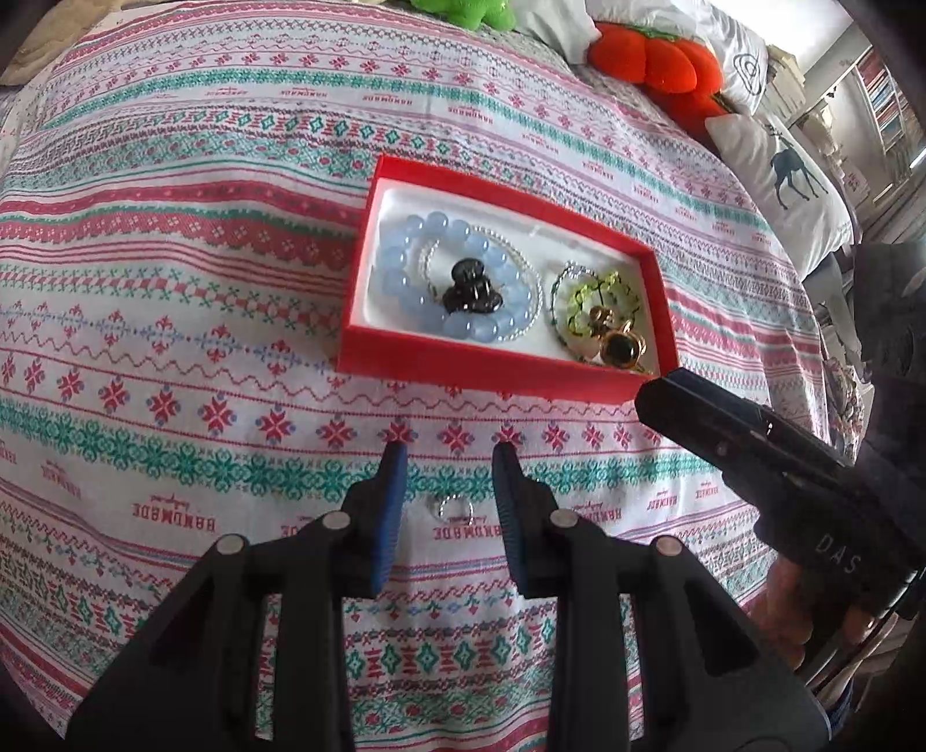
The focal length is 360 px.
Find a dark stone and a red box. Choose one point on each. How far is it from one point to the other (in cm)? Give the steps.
Dark stone: at (470, 293), depth ≈ 14.1 cm
Red box: at (381, 351), depth ≈ 13.5 cm
Offset across the image ≈ 4.2 cm
Depth offset = 14.1 − 13.5 = 0.6 cm
Distance = √(offset across the image² + depth offset²) = √(4.2² + 0.6²) = 4.2 cm
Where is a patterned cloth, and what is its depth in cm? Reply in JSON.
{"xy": [191, 163], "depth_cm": 14.9}
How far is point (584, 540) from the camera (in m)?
0.069
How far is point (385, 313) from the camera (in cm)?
13.9
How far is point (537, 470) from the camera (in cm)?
17.5
